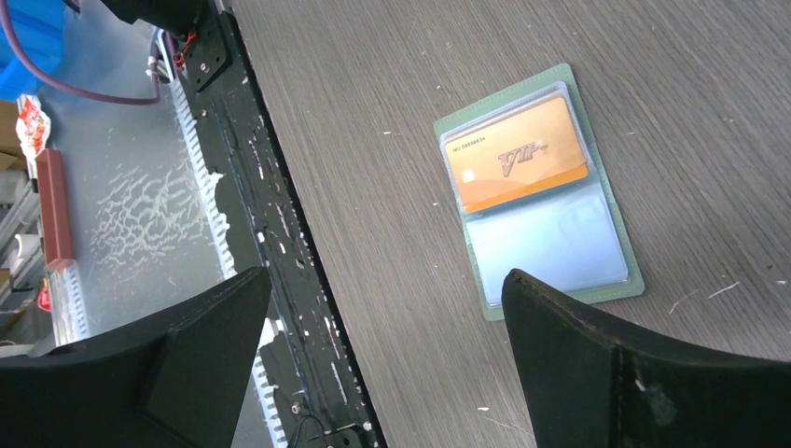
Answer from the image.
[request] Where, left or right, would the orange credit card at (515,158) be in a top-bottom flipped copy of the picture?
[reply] Right
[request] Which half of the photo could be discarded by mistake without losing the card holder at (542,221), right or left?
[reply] Left
